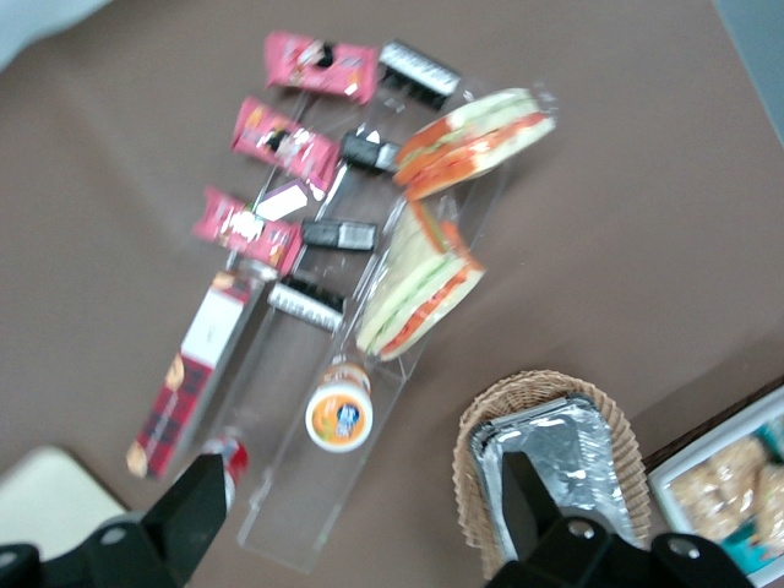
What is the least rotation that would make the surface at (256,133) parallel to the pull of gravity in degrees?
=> 85
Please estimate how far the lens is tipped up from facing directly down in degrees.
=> 6
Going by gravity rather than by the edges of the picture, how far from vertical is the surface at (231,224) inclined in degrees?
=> 89
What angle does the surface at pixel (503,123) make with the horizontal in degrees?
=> 42
